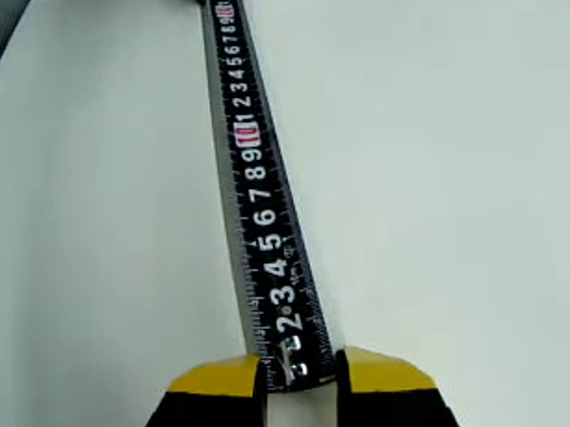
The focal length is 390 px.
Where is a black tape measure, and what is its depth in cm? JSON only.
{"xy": [272, 271], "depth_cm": 13.5}
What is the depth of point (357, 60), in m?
0.206
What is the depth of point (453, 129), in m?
0.177
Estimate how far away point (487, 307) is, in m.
0.130
